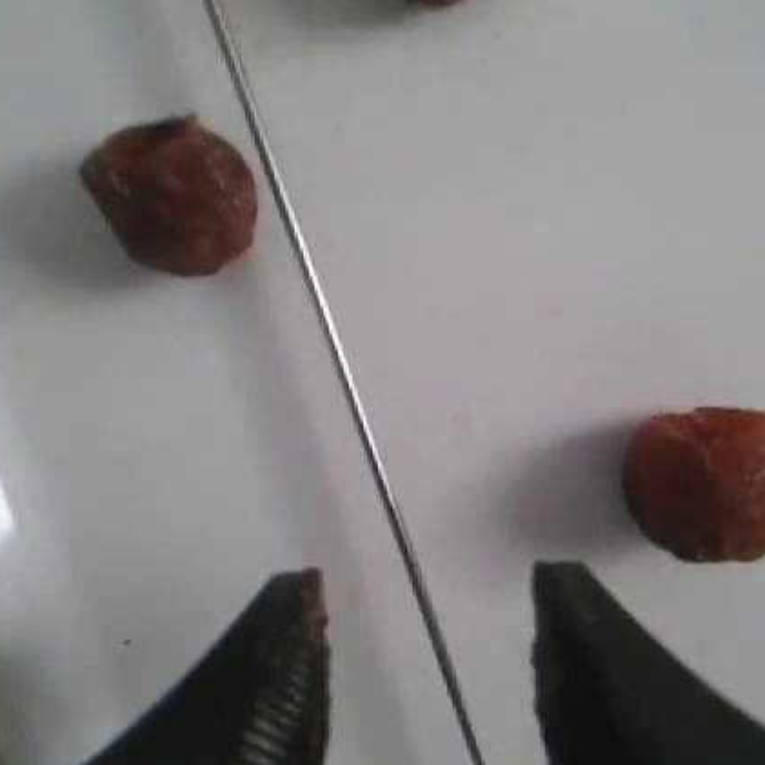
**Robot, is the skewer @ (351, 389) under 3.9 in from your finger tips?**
Yes

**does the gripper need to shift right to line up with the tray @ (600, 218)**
Yes

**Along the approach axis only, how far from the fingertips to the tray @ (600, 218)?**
Approx. 62 mm

